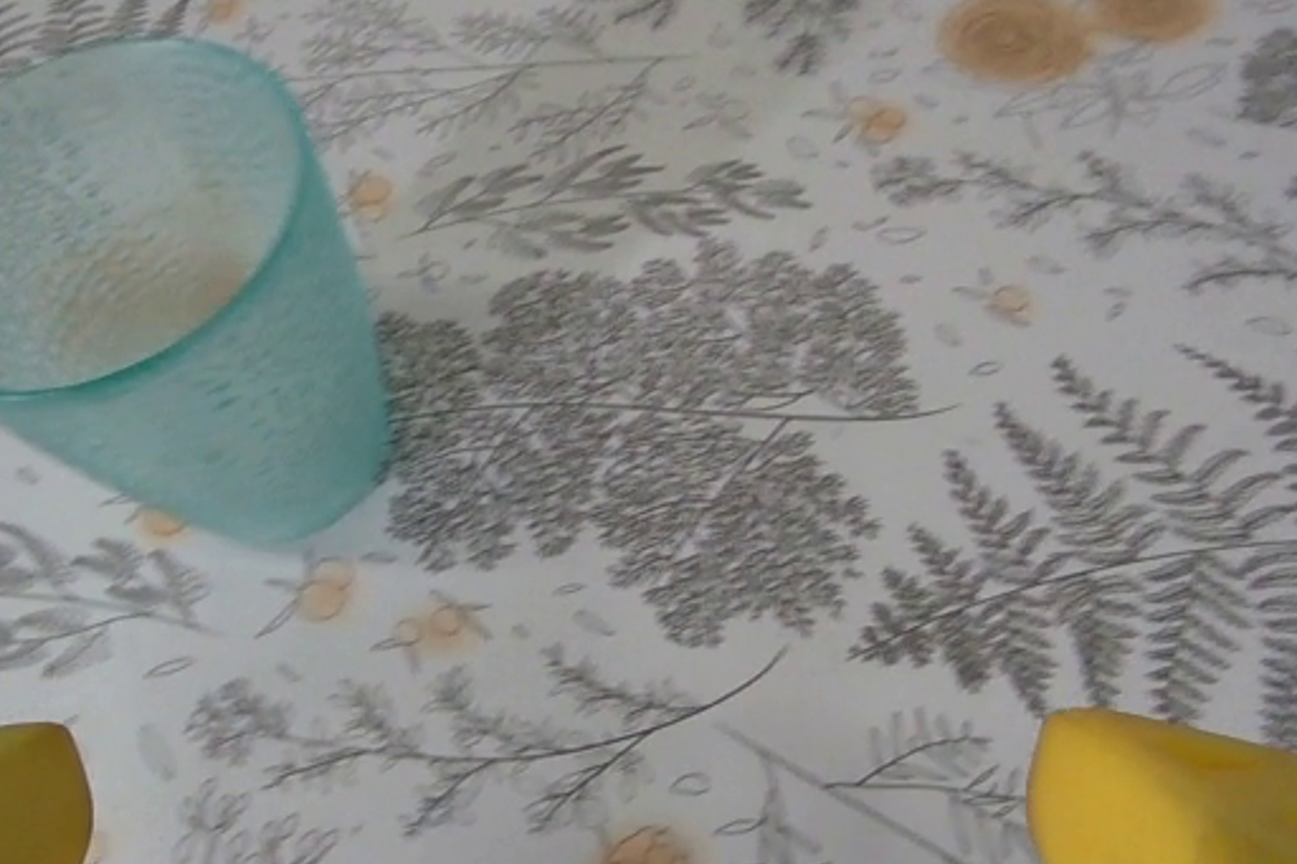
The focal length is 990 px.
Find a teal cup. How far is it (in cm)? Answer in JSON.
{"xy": [115, 262], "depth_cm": 21.7}
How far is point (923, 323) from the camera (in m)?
0.25
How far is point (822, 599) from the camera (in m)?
0.22
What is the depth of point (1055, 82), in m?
0.28
